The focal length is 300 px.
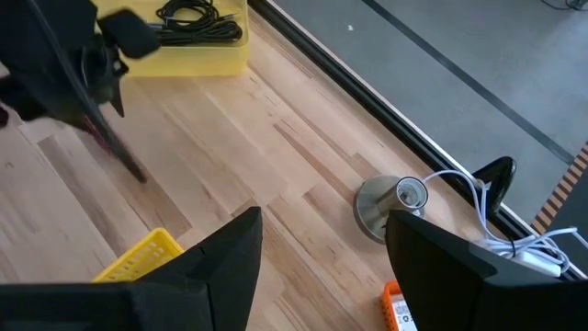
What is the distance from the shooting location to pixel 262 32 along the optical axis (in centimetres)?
55.0

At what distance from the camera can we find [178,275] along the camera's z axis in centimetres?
6.0

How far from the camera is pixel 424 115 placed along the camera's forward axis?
1.640 metres

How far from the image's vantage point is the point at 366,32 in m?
1.888

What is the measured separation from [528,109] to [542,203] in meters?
0.609

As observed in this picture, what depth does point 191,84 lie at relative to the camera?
1.584ft

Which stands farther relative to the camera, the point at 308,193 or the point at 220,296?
the point at 308,193

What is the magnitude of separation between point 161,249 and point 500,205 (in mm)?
471

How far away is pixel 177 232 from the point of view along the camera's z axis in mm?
384

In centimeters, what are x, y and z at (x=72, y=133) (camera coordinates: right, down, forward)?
(-32.3, -4.8, 42.0)

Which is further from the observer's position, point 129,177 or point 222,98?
point 222,98

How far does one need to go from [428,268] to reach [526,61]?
8.129 ft

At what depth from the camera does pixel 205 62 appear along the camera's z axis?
470mm

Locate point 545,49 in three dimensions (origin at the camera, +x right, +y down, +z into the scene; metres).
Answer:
(1.675, -0.805, 2.004)

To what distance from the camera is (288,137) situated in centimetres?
46.4

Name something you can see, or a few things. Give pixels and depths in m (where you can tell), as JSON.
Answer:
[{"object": "coiled black cable", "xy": [198, 22]}, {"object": "shallow pale yellow tray", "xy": [207, 53], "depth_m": 0.456}]

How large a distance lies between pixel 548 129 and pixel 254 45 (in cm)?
190.6

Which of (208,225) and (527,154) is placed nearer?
(208,225)
